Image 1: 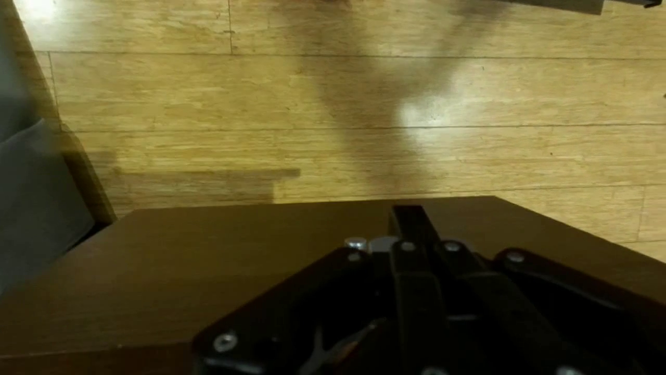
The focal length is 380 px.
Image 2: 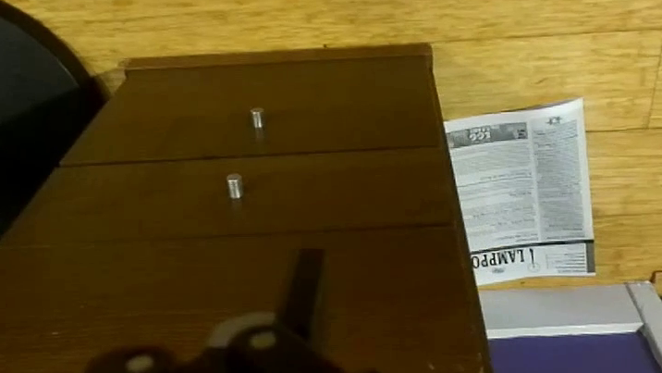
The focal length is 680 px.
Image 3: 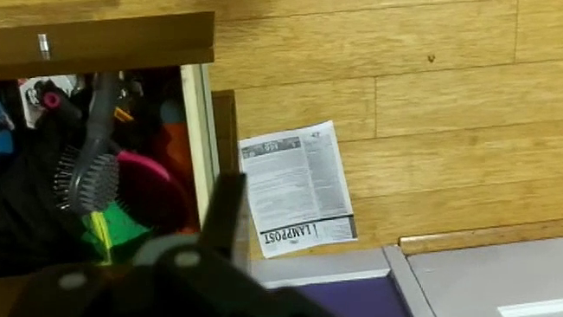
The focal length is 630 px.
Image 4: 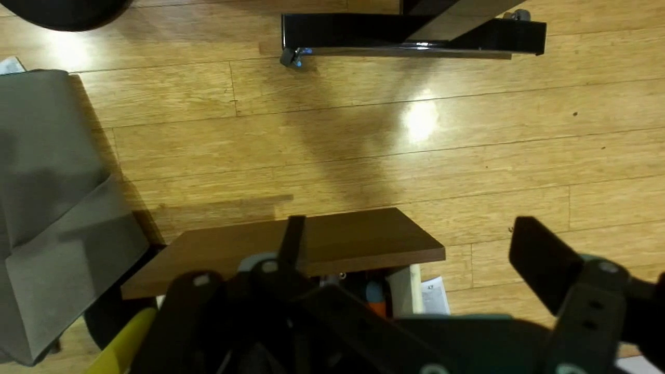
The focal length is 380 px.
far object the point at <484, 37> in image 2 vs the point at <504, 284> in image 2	point at <504, 284> in image 2
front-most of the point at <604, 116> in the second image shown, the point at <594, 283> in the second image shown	point at <604, 116> in the second image shown
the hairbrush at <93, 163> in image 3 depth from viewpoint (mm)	696
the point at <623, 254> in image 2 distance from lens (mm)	994
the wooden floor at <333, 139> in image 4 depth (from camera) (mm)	1006
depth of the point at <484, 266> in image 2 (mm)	998
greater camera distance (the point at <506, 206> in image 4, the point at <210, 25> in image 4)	point at <506, 206> in image 4
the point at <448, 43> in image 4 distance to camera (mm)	863
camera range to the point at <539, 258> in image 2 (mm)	986
